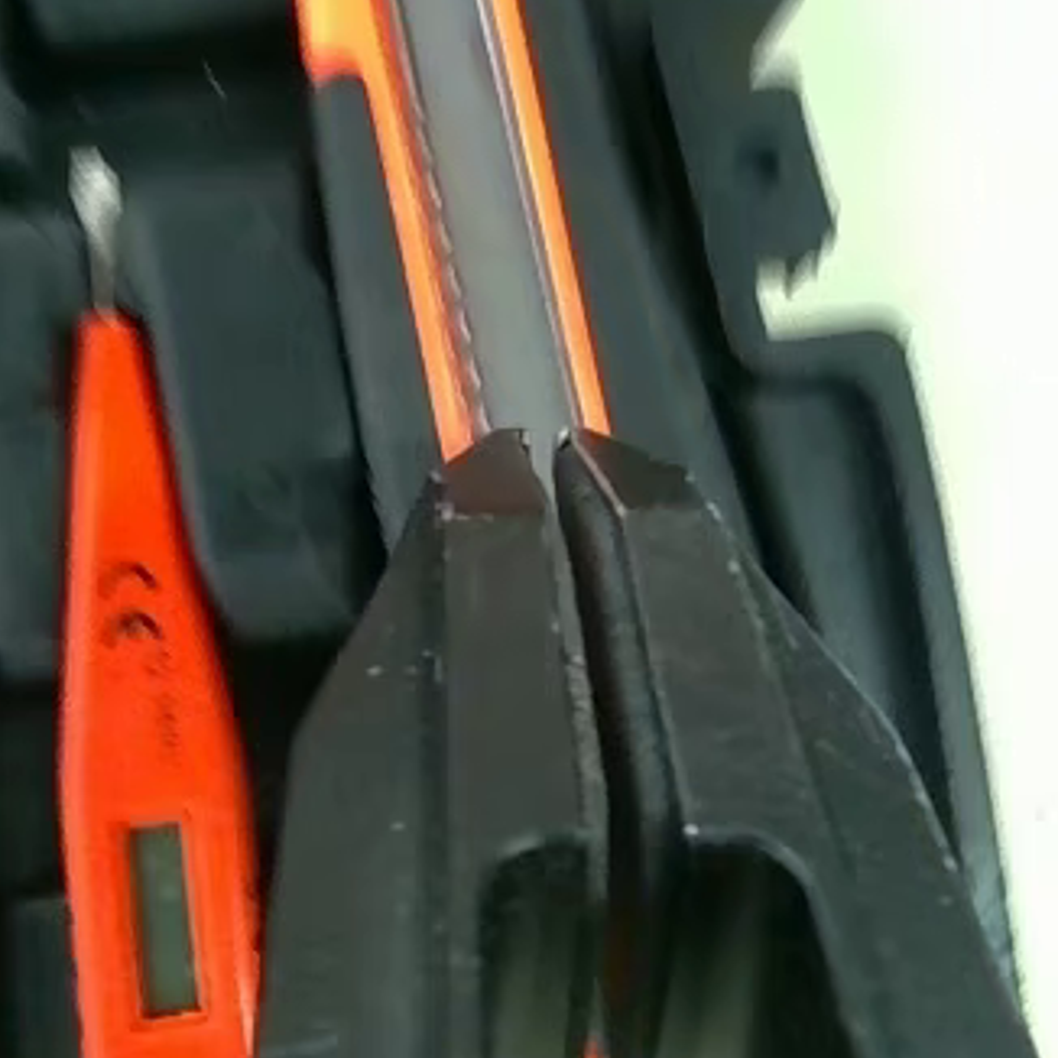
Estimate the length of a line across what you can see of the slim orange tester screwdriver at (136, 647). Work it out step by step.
Real size: about 1.6 cm
Edge pixels: (61, 652), (220, 642)
Size in pixels = sqrt((220 - 61)^2 + (652 - 642)^2) = 159 px
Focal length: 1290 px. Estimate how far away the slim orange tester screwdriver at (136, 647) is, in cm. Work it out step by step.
Distance = focal length * real size / size in pixels = 1290 * 1.6 / 159 = 13.0 cm
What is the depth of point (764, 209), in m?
0.132
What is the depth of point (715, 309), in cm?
13.0
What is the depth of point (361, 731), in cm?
6.6
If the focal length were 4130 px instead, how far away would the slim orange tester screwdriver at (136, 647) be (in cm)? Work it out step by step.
Distance = focal length * real size / size in pixels = 4130 * 1.6 / 159 = 41.6 cm
